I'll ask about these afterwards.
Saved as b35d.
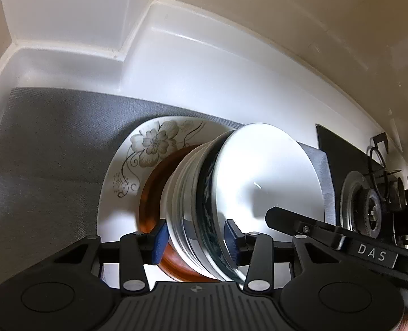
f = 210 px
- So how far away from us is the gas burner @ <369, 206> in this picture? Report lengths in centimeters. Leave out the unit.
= 35.1
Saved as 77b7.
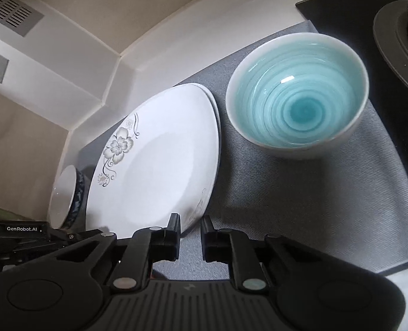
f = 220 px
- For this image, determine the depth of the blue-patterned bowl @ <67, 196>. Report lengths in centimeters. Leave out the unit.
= 30.6
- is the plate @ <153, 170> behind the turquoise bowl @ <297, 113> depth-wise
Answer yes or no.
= Yes.
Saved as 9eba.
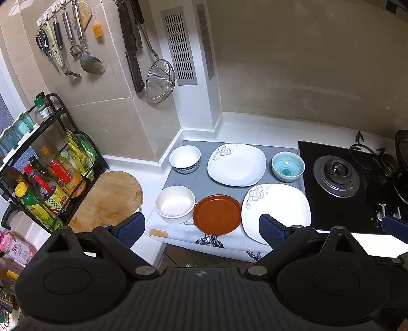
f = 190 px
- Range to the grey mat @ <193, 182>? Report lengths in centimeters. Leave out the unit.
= 68.5
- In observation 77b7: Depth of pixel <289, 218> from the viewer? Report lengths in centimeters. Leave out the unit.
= 16.6
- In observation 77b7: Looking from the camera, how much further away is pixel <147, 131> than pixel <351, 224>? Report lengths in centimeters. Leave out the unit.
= 17.8
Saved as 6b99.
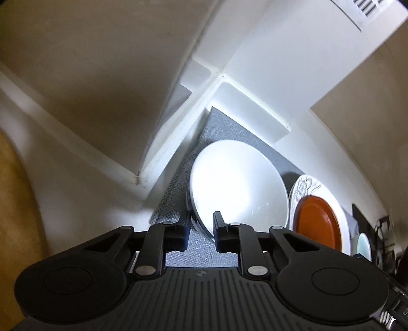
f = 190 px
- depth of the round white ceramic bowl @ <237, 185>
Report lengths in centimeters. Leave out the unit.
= 18.7
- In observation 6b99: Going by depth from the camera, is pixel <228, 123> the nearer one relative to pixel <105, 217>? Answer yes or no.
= No.
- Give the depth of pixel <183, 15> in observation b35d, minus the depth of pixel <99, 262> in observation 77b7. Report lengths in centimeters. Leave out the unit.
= 20.3
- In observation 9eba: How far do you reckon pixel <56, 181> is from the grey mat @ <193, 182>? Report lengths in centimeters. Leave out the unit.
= 53.8
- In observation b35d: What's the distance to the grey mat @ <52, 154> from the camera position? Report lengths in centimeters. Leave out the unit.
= 17.2
